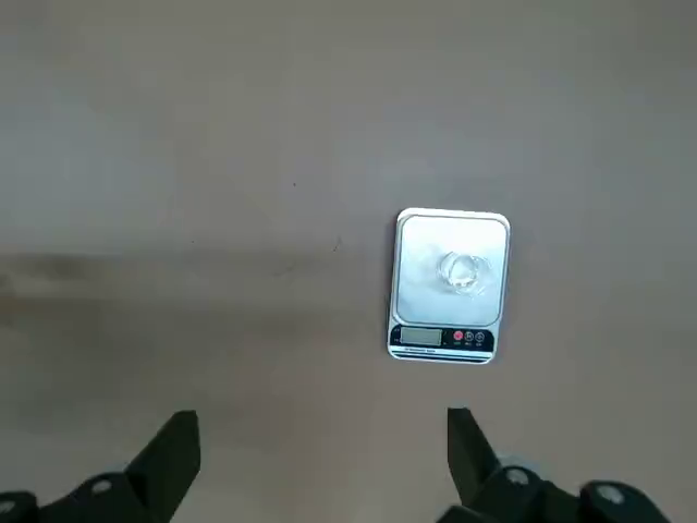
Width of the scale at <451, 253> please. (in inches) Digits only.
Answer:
5.7
